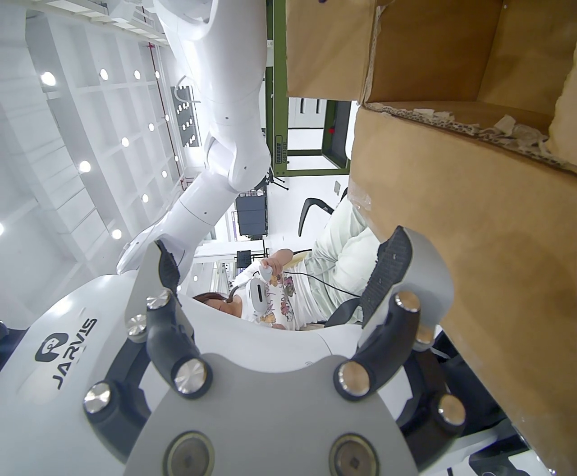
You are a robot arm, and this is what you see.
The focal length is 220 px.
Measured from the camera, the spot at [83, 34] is 3843 millimetres away.
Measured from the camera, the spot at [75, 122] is 3975 millimetres away.
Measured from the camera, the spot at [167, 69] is 5967 millimetres away.
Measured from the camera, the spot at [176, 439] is 45 millimetres away.
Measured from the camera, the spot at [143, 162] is 5615 millimetres away.
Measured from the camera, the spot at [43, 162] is 3497 millimetres away.
